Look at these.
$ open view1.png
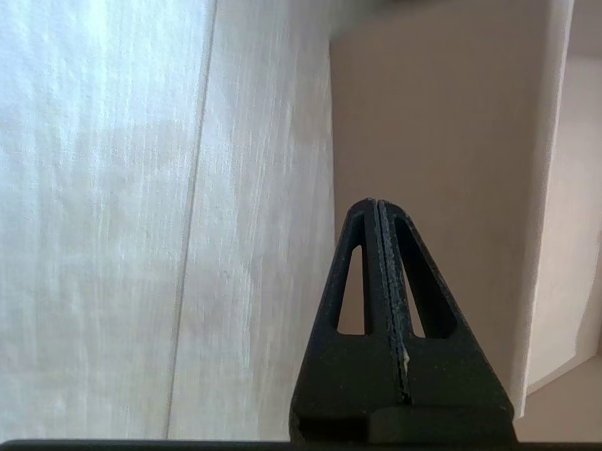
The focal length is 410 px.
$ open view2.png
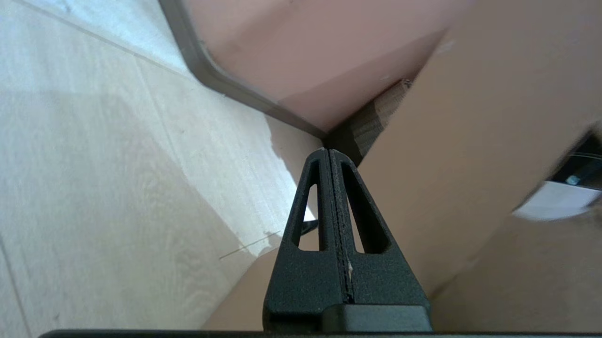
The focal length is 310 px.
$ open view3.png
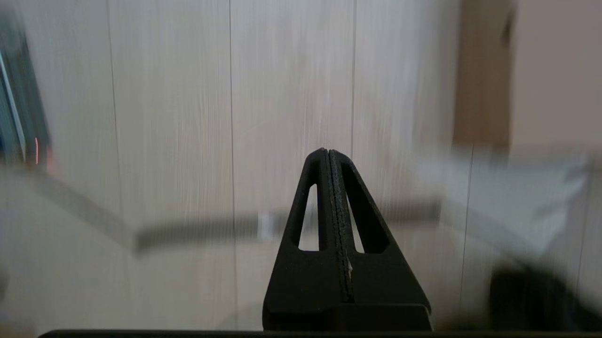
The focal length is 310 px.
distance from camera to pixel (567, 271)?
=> Its depth is about 19.4 inches.
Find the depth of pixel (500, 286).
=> 19.3 inches or so.
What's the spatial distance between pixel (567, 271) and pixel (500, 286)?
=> They're about 4.5 inches apart.
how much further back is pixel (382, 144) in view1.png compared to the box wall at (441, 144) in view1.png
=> Around 1.2 inches deeper.
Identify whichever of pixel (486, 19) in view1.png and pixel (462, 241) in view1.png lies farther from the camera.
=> The farther one is pixel (462, 241) in view1.png.
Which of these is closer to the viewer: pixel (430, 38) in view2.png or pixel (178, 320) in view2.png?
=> pixel (178, 320) in view2.png
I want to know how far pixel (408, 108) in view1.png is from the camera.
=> About 7.4 inches from the camera.
